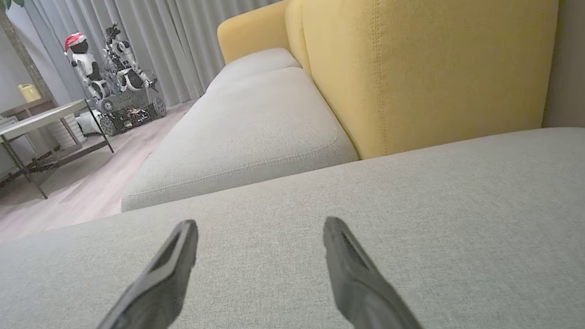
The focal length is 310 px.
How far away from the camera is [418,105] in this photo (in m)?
0.576

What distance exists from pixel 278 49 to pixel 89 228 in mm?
2391

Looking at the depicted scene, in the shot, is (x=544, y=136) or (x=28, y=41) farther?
(x=28, y=41)

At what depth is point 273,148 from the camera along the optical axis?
0.685 meters

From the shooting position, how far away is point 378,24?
1.769ft

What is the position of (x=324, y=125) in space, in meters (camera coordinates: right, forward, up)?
(0.072, 0.754, 0.088)

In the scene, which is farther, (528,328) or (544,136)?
(544,136)

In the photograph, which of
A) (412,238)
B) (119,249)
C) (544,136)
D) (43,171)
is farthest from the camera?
(43,171)

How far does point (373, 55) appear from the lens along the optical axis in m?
0.563

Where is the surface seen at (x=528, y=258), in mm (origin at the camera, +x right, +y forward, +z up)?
(183, 252, -74)

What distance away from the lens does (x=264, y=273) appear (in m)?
0.286

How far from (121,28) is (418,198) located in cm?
404.4

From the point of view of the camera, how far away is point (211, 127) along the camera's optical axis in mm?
863

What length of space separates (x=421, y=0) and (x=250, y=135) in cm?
41.1

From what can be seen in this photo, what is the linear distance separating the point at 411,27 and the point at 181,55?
141.06 inches

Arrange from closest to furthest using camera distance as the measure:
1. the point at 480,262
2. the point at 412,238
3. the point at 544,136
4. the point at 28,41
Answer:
the point at 480,262 → the point at 412,238 → the point at 544,136 → the point at 28,41

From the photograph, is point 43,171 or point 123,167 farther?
point 43,171

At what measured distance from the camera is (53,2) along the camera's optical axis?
3.301 metres

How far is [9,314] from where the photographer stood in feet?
1.018

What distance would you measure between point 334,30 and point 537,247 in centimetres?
62.2

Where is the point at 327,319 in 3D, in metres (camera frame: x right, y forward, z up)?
(0.028, 0.232, -0.119)

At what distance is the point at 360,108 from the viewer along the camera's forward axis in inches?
25.68

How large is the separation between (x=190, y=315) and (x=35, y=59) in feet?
13.687
